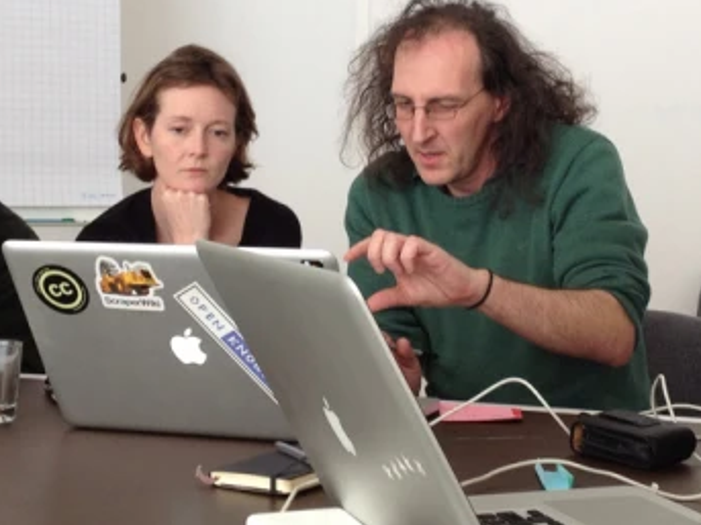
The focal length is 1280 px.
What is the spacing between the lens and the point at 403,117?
2.26 metres

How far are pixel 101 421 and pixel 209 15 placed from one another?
2.43 meters

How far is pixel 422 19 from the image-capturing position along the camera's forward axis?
7.79 ft

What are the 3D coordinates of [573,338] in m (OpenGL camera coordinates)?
(0.33, -0.11, -1.91)

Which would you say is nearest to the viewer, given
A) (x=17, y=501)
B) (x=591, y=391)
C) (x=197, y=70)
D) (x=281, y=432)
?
(x=17, y=501)

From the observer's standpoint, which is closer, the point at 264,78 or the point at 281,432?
the point at 281,432

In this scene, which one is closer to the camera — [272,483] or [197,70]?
[272,483]

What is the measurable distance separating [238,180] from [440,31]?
0.63m

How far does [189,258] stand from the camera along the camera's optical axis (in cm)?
139

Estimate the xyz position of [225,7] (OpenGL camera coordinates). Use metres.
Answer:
(-0.37, 0.76, -3.77)

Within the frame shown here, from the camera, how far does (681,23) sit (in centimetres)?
347

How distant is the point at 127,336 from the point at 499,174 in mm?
993

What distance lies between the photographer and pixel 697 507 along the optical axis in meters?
1.19

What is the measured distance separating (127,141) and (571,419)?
1349 mm

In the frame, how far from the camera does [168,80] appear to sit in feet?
8.33

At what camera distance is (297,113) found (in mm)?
3752

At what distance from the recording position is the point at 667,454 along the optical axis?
4.44 ft

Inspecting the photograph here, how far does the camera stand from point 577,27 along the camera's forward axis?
353 centimetres

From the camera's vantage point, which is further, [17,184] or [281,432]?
[17,184]

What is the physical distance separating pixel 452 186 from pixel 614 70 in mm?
1376

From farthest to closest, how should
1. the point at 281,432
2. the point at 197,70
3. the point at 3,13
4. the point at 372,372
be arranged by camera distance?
the point at 3,13 → the point at 197,70 → the point at 281,432 → the point at 372,372

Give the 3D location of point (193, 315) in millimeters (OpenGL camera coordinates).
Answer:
(-172, -58, -1418)

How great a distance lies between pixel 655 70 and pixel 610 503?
2.53 meters
